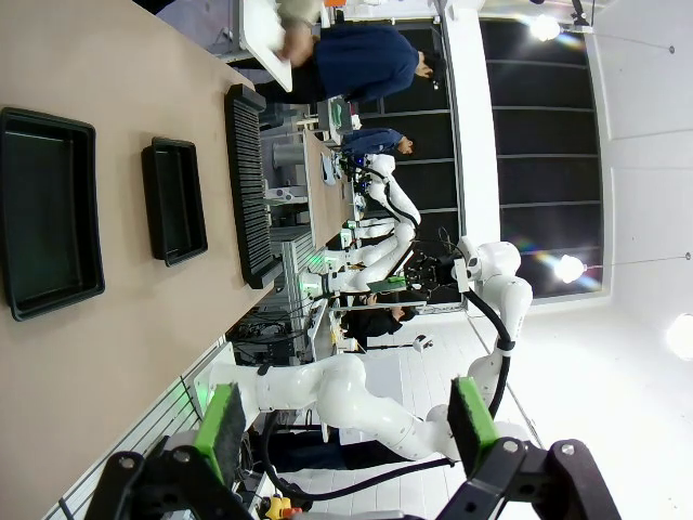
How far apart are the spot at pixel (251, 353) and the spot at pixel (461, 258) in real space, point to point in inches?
74.5 inches
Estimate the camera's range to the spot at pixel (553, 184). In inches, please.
195.4 inches
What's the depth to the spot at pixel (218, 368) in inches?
37.5 inches
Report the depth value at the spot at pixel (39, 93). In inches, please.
11.4 inches
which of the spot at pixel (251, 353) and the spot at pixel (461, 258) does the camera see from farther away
The spot at pixel (251, 353)
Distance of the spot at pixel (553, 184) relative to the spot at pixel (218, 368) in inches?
211.3 inches
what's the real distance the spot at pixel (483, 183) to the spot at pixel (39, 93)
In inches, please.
208.8 inches
